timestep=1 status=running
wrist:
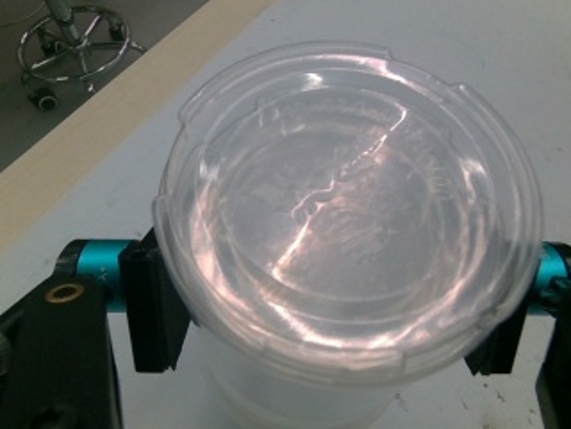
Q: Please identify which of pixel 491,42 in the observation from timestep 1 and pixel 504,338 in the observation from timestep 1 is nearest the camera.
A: pixel 504,338 in the observation from timestep 1
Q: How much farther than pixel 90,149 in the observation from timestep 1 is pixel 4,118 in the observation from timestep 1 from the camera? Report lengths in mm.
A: roughly 810 mm
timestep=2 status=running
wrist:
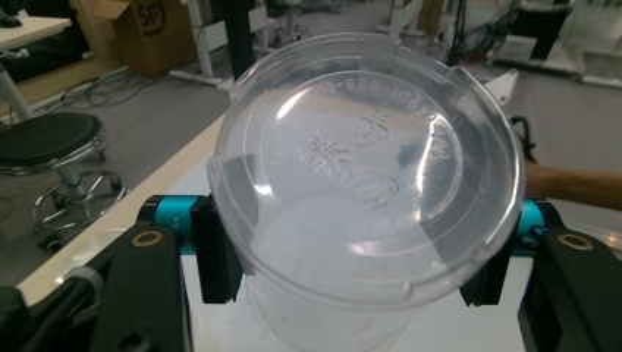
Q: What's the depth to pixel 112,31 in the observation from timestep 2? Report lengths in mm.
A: roughly 2356 mm
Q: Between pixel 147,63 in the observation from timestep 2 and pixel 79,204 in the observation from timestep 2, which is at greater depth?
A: pixel 147,63 in the observation from timestep 2
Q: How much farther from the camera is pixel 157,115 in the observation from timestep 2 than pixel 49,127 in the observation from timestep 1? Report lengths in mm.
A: 844 mm
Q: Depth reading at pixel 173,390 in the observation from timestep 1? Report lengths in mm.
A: roughly 209 mm
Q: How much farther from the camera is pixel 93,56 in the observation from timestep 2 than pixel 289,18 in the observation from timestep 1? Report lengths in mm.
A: 1943 mm
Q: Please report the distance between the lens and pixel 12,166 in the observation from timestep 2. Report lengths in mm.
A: roughly 909 mm
